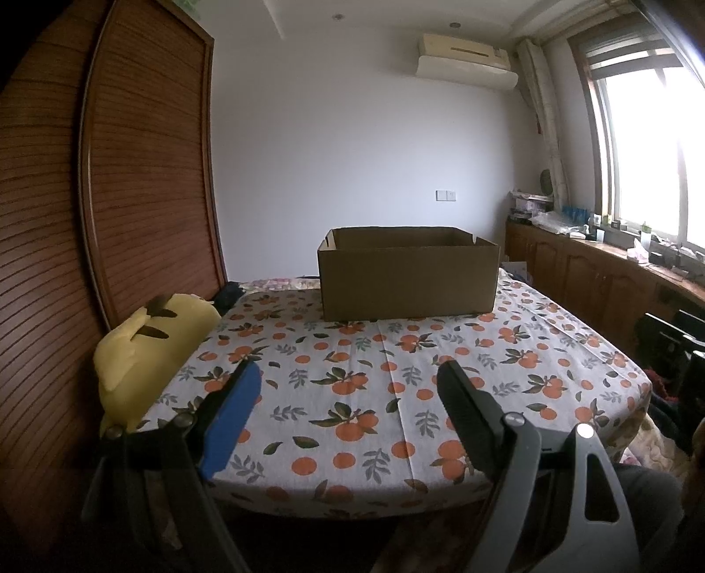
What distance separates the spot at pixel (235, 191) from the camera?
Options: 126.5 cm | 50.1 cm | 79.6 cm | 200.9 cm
200.9 cm

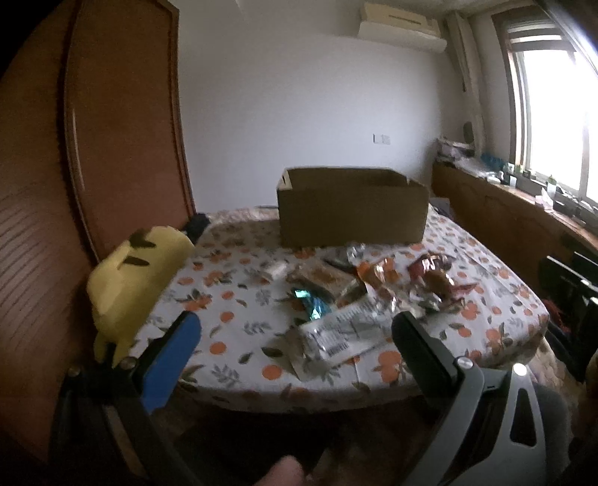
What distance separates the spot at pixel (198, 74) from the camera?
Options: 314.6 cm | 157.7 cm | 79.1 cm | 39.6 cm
157.7 cm

